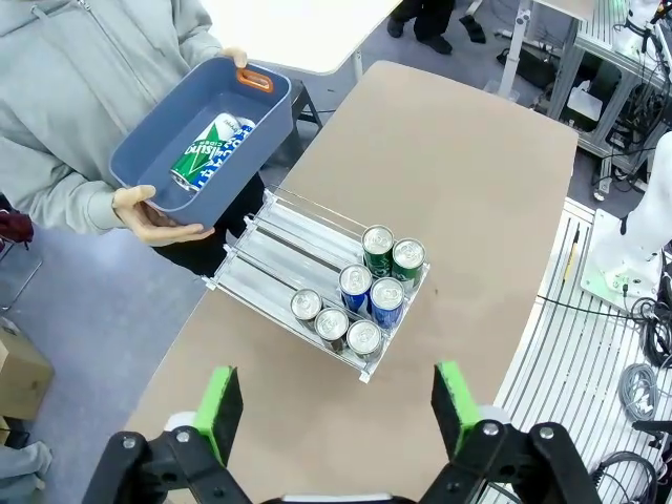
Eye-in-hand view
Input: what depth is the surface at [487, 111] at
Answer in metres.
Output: 0.865
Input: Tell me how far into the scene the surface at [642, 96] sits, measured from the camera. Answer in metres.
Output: 1.619
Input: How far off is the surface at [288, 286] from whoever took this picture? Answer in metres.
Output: 0.731
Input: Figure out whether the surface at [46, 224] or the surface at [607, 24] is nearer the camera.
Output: surface at [46, 224]
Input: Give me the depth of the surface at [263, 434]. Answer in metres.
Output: 0.628
